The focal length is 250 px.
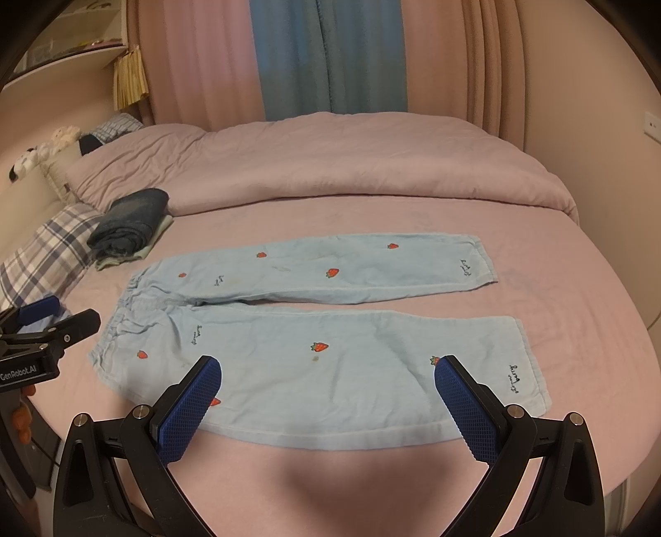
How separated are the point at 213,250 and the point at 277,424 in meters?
0.395

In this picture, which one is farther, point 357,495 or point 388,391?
point 388,391

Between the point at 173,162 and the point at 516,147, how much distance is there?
1404mm

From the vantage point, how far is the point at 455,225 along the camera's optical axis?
18.50 inches

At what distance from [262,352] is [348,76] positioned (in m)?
1.349

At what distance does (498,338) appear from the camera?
0.274 m

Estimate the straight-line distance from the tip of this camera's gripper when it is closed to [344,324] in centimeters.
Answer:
20.1

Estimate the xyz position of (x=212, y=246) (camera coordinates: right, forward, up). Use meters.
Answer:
(-0.260, 0.520, 0.075)

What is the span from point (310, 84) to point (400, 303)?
1.282 m

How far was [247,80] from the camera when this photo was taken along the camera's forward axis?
1.038 meters

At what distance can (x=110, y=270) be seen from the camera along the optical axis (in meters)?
0.525

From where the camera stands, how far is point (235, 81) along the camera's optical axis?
104.1 cm

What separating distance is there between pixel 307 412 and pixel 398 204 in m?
0.472

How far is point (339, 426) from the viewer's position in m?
0.230

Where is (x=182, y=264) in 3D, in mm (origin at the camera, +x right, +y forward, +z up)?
(-308, 474, 34)

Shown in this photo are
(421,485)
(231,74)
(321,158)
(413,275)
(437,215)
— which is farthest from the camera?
(231,74)

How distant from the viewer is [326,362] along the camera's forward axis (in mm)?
290

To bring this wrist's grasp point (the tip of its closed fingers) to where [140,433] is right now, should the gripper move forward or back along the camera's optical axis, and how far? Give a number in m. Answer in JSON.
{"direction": "back", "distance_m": 0.078}

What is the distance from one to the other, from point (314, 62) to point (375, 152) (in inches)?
33.80

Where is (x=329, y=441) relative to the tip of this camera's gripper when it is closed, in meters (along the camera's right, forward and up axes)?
(-0.001, 0.091, -0.124)

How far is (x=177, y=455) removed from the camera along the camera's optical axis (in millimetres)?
62

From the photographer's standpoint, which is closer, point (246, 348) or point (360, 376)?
point (360, 376)

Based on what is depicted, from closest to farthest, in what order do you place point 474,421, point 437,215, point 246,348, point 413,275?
point 474,421
point 246,348
point 413,275
point 437,215

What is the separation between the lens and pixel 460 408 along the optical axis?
0.080m

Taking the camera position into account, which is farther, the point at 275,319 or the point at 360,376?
the point at 275,319

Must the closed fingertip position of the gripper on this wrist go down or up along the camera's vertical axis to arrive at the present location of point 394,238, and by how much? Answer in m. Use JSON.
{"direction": "up", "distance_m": 0.113}

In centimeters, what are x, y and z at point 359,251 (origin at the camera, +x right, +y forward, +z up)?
(5.2, 43.9, 5.1)
